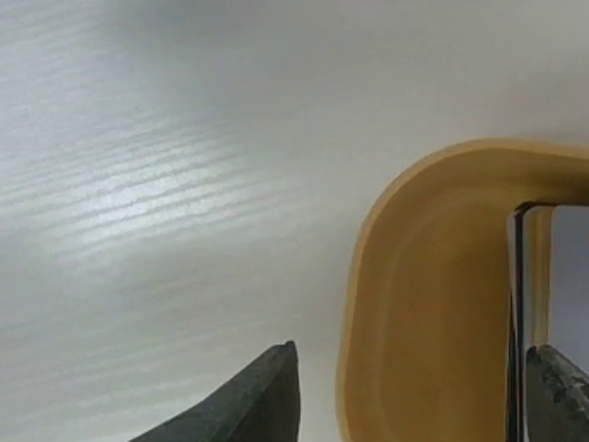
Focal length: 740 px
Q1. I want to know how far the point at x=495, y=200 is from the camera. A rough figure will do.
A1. 22 centimeters

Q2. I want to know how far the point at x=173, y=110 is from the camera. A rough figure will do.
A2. 24 centimeters

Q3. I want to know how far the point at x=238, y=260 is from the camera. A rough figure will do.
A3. 23 centimeters

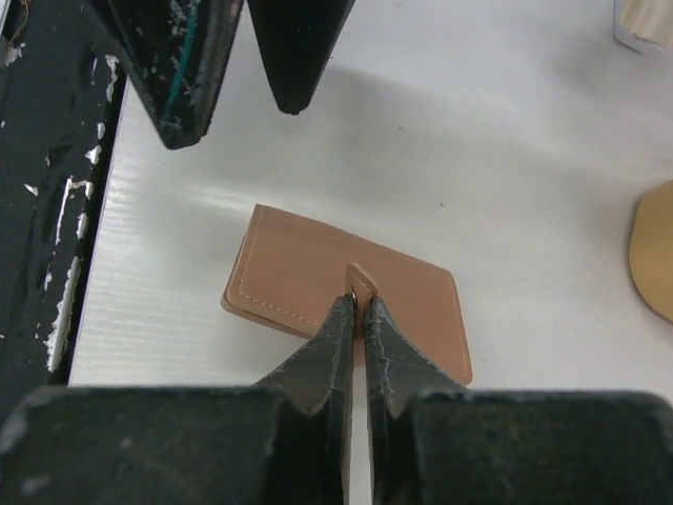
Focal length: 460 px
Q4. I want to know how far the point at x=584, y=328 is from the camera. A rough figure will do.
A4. 27 centimeters

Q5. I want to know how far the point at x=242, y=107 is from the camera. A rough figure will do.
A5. 24 centimeters

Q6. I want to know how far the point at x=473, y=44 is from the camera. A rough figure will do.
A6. 30 centimeters

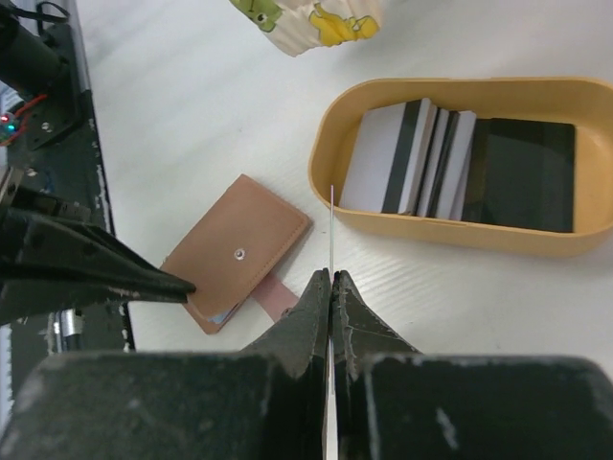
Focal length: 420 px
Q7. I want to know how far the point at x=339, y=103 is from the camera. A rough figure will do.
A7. 29 centimeters

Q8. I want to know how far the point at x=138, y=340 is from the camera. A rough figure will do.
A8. 33 centimeters

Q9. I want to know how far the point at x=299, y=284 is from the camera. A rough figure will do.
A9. 29 centimeters

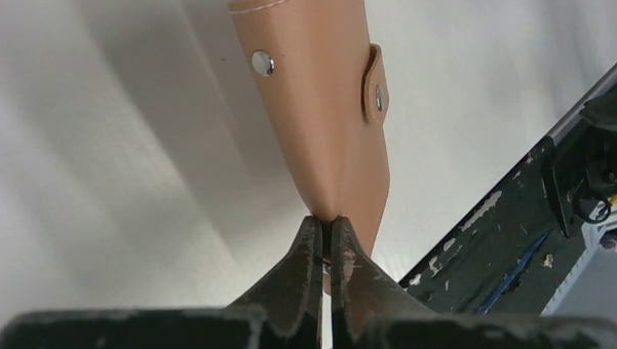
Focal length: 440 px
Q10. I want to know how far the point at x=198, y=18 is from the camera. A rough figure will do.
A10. 17 centimeters

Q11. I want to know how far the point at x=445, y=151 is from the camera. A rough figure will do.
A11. 26 centimeters

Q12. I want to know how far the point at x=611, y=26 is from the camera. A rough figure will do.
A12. 38 centimeters

